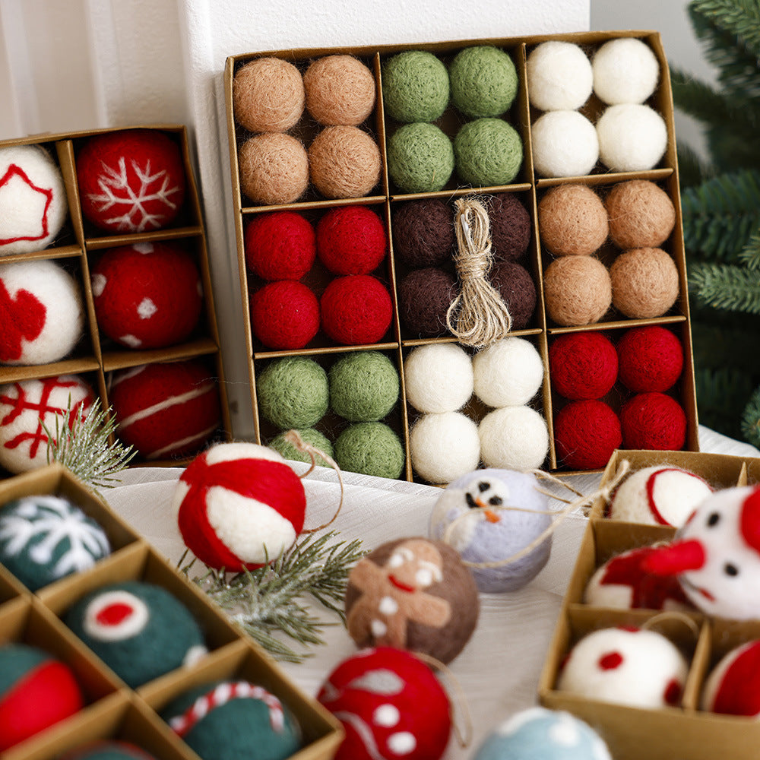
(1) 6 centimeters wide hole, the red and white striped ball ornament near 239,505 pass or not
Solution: Yes
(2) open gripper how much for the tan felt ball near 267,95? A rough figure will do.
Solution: ~3 centimeters
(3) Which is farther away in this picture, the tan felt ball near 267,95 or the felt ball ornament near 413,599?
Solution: The tan felt ball
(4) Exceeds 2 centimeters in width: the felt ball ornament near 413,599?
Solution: Yes
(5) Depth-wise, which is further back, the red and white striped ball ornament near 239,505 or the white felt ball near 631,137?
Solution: The white felt ball
